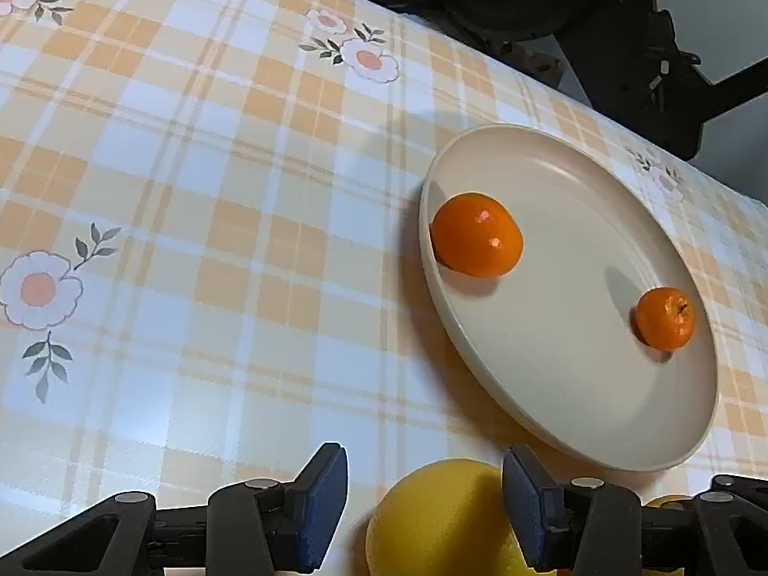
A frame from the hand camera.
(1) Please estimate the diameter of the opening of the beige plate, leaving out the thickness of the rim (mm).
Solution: 184
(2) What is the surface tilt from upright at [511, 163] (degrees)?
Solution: 56
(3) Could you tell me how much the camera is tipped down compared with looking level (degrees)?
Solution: 48
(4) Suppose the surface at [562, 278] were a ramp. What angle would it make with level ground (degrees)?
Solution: 3
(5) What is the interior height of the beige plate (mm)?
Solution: 21
